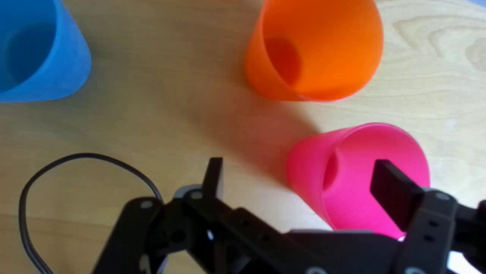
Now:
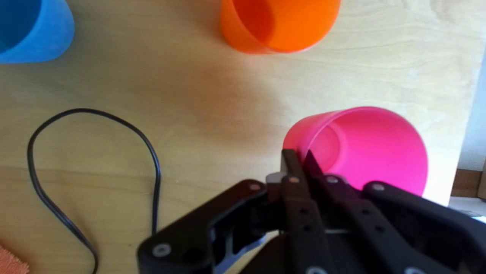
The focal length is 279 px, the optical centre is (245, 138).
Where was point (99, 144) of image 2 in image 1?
[102, 192]
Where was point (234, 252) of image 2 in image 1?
on the gripper
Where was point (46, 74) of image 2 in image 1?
[54, 113]
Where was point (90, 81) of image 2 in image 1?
[100, 122]
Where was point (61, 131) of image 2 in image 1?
[62, 176]
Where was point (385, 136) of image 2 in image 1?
hidden
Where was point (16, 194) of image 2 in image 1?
[2, 246]
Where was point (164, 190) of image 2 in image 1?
hidden
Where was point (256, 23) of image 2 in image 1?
[282, 67]
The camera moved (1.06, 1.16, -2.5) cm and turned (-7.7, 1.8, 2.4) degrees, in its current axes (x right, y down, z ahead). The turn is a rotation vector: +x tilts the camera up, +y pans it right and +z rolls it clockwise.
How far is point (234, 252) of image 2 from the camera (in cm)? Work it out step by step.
Match in image 1: it moves with the camera, so can't triangulate
Depth: about 11.1 cm
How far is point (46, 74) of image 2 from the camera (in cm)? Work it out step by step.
Match in image 1: (54, 113)
Lens distortion: small
Corrected for the turn = (54, 113) rotated by (7.7, -1.8, -2.4) degrees = (35, 82)
Parallax in x = 35 - 46 = -11 px
Pixels from centre = 35 - 245 = -210 px
Depth = (focal length * move right - pixels from centre * move ahead) / parallax = (279 * 1.06 - (-210) * (-2.5)) / (-11) = (295.74 - 525) / (-11) = -229.26 / (-11) = 20.8 cm
